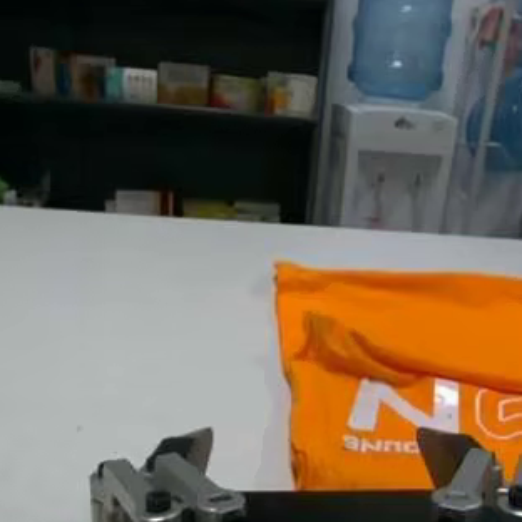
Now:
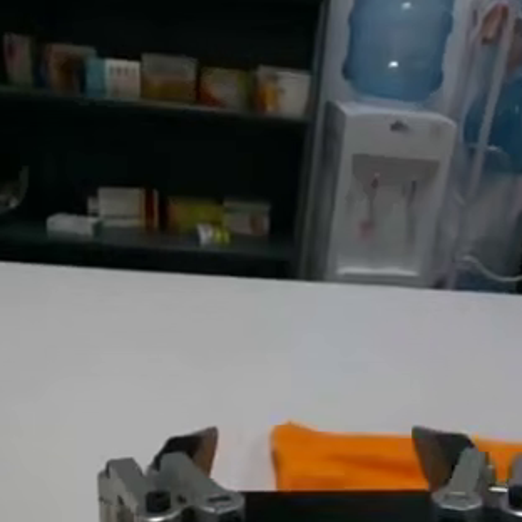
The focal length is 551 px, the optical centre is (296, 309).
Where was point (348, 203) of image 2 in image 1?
[355, 197]
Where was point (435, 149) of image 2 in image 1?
[438, 144]
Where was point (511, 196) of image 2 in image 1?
[514, 197]
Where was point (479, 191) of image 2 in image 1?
[482, 188]
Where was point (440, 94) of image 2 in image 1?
[442, 95]
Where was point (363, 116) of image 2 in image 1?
[368, 113]
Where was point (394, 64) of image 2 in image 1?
[397, 64]
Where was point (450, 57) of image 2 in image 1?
[452, 62]
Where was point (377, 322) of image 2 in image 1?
[376, 253]
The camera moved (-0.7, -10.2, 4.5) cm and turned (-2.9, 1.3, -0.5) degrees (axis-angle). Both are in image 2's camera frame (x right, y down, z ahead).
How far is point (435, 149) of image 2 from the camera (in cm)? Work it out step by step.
In image 1: (438, 144)
Lens distortion: small
Without the rotation = (438, 144) rotated by (2.9, -1.3, 0.5) degrees = (429, 115)
Disparity in y = 115 - 149 = -34 px
Pixels from centre = 115 - 309 = -194 px
Depth = (focal length · move down - pixels from centre · move ahead) / disparity = (551 · (-10.2) - (-194) · 4.5) / (-34) = (-5620.2 - (-873)) / (-34) = -4747.2 / (-34) = 139.6 cm
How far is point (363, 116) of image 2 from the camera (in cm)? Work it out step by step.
In image 1: (368, 113)
Lens distortion: small
Without the rotation = (368, 113) rotated by (2.9, -1.3, 0.5) degrees = (358, 82)
Disparity in y = 82 - 116 = -34 px
Pixels from centre = 82 - 309 = -227 px
Depth = (focal length · move down - pixels from centre · move ahead) / disparity = (551 · (-10.2) - (-227) · 4.5) / (-34) = (-5620.2 - (-1021.5)) / (-34) = -4598.7 / (-34) = 135.3 cm
